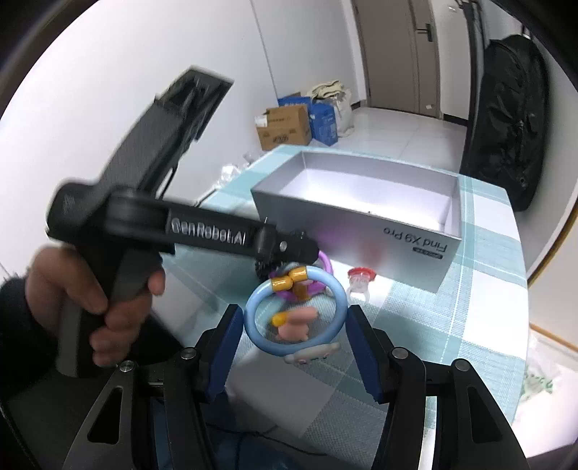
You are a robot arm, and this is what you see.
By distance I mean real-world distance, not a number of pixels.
Q1. Tell me how far it is between the spot at column 133, row 315 and the spot at column 375, row 124.
A1. 205.0 centimeters

Q2. Distance from camera: which is greater, the spot at column 133, row 315 or the spot at column 375, row 124?
A2. the spot at column 375, row 124

Q3. distance between the spot at column 353, row 169 and the spot at column 457, row 274?
A3. 15.5 centimeters

Q4. Estimate the distance from the camera to the spot at column 343, row 229.
A4. 17.0 centimeters

Q5. How far into the scene is the spot at column 263, row 60, counting from the camera?
A5. 96.1 centimeters

Q6. Nearer to camera: the spot at column 353, row 169, or the spot at column 457, row 274?
A6. the spot at column 457, row 274

Q7. Depth reading at the spot at column 350, row 186?
A7. 24.7 centimeters

